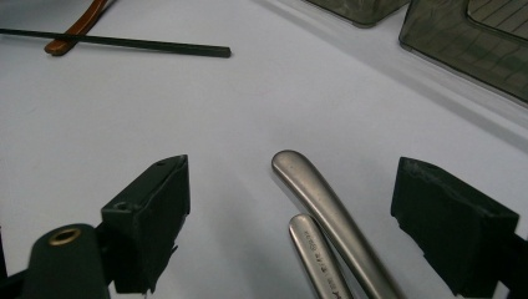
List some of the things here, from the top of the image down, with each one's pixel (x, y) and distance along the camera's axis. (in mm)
transparent gray plastic tray: [486, 41]; 147 mm
brown wooden utensil: [56, 47]; 227 mm
black stick: [183, 49]; 210 mm
silver metal utensil handle: [294, 168]; 136 mm
silver metal utensil handle: [320, 263]; 110 mm

